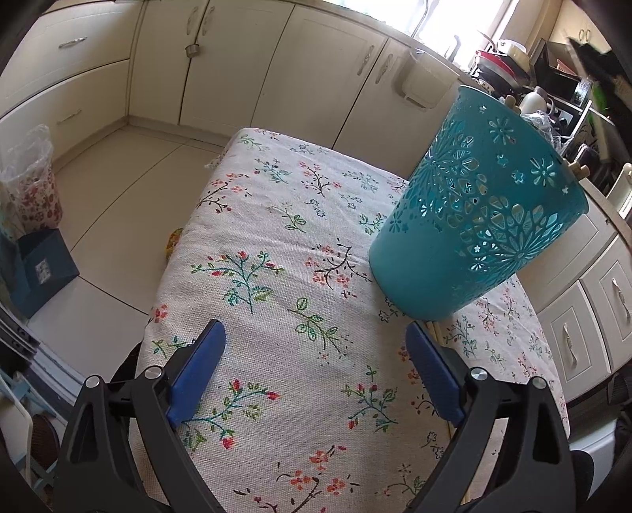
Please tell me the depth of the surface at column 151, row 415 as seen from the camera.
46 millimeters.
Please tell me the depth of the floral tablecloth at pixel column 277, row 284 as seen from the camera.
154 millimeters.
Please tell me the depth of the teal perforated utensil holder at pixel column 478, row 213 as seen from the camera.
114 millimeters.
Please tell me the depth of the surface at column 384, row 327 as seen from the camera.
164 millimeters.
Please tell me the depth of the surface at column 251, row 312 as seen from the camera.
135 millimeters.
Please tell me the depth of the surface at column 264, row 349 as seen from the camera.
123 millimeters.
